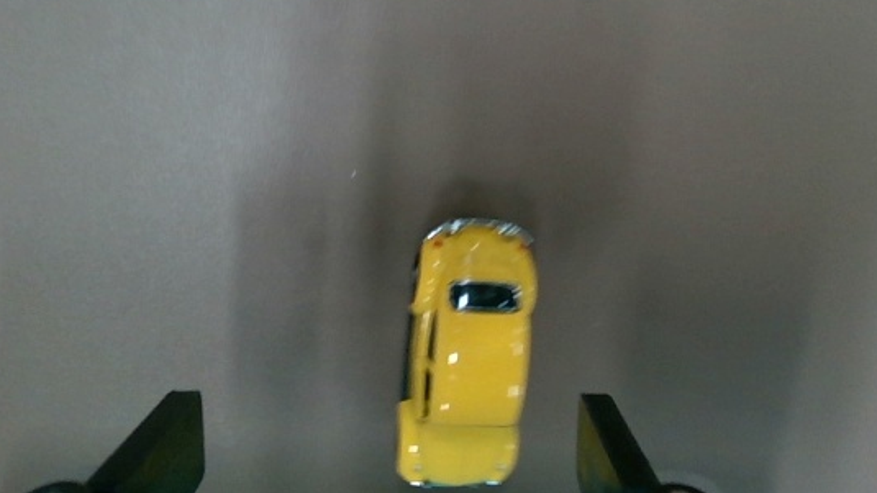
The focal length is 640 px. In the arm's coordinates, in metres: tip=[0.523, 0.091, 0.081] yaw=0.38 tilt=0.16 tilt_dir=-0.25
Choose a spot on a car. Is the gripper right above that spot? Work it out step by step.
Car: pixel (466, 375)
Where the gripper would land: (378, 283)
Error right in the image ≈ 0.028 m
Error up in the image ≈ -0.020 m
Image right, in the arm's axes = (cos(yaw), sin(yaw)) = (cos(0.38), sin(0.38)) = (0.929, 0.371)
Image up, in the arm's axes = (-sin(yaw), cos(yaw)) = (-0.371, 0.929)
Move = error right · image right + error up · image up = 0.028 · (0.929, 0.371) + (-0.020) · (-0.371, 0.929) = (0.033, -0.008) m
Target = tip + move = (0.523, 0.091) + (0.033, -0.008) = (0.556, 0.083) m
Length of the move = √(0.033² + (-0.008)²) = 0.034 m
Lined up (within 0.02 m)? 0.034 ≥ 0.02, so no
